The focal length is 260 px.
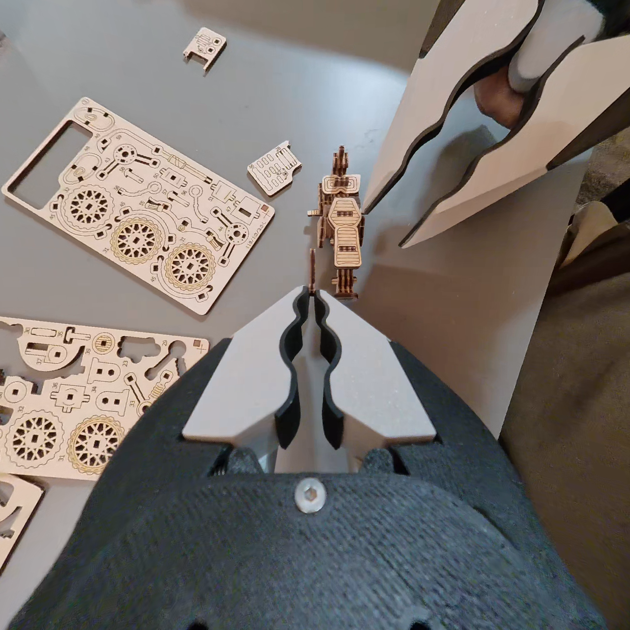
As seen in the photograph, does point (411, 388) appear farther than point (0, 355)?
No

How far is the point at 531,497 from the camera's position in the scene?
0.17 meters

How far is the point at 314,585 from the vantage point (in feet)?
0.13

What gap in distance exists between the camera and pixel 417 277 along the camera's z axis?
0.19 meters

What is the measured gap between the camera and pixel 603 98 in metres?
0.10

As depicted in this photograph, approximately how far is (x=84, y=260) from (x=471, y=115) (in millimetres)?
305

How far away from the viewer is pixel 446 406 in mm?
72

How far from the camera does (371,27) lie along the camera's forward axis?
0.21 m

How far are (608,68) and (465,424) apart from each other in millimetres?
139

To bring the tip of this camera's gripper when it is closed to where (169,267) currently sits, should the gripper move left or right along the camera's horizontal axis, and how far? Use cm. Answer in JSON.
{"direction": "left", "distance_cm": 9.9}

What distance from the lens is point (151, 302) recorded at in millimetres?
178

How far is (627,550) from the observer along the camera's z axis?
137mm

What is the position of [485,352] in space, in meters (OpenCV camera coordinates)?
(0.118, 0.026, 0.183)

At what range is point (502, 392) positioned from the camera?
0.589 feet

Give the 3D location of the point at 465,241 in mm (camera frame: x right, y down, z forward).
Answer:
(110, -53, 193)

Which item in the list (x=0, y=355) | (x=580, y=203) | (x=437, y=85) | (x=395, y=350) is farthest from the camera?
(x=580, y=203)

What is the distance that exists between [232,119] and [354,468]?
0.26 metres

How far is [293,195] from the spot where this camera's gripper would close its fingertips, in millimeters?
85

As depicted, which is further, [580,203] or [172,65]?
[580,203]

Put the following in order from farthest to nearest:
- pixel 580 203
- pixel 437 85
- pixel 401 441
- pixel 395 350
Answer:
pixel 580 203
pixel 437 85
pixel 395 350
pixel 401 441

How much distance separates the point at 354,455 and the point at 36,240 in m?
0.24

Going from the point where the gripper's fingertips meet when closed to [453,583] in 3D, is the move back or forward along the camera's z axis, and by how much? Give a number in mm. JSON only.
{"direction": "back", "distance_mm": 112}

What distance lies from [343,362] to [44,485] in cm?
20.7

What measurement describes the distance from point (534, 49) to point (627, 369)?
18.3 centimetres

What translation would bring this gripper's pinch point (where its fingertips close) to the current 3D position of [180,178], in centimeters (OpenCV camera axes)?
(-9.6, -8.3, 3.6)

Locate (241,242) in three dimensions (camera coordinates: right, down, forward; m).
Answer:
(-0.051, -0.050, 0.184)

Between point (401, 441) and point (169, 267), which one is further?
point (169, 267)
